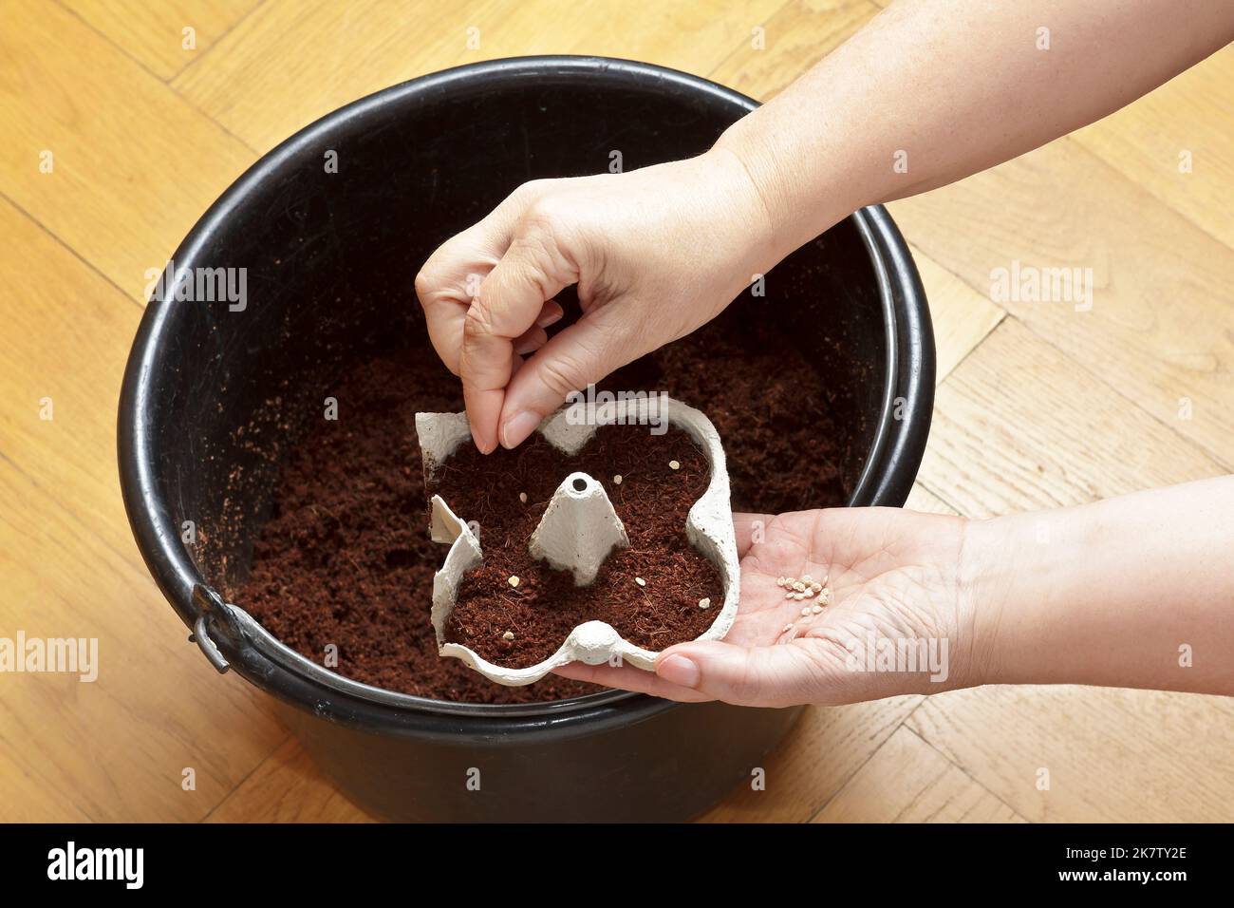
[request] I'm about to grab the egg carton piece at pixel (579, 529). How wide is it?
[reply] Around 10.7 centimetres across.
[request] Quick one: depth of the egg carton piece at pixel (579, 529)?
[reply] It's 66.6 centimetres away.
